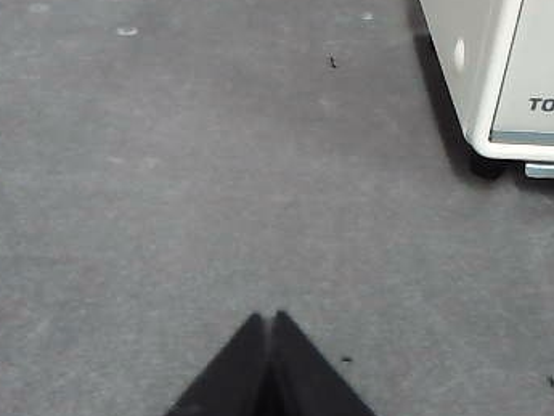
From the surface at <403, 79> to the surface at <246, 29> it is 12 cm.
Checking the surface at <318, 391> against the surface at <403, 79>, the farther from the camera turns out to be the surface at <403, 79>.
Between the surface at <281, 280> and the surface at <251, 61>, the distance is 20 cm.
The distance between the lens and the surface at <281, 280> is 31 cm.
The surface at <32, 342> is at a depth of 27 cm.
Taking depth into account, the surface at <318, 391> and the surface at <474, 392> are 19 cm apart.
